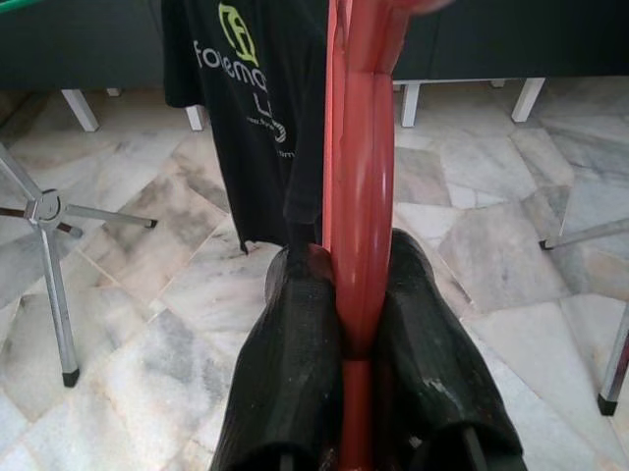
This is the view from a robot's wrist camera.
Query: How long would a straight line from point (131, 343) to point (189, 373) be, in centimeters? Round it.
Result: About 16 cm.
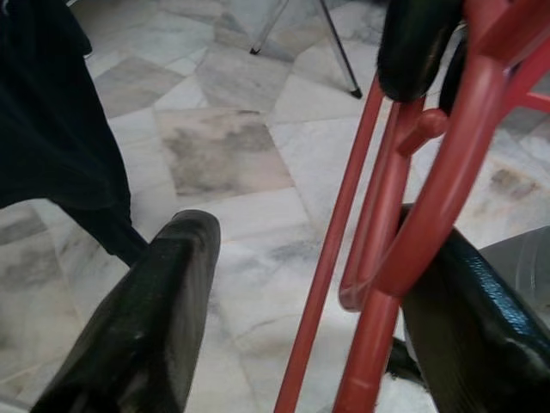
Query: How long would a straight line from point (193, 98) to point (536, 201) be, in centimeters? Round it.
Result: About 103 cm.
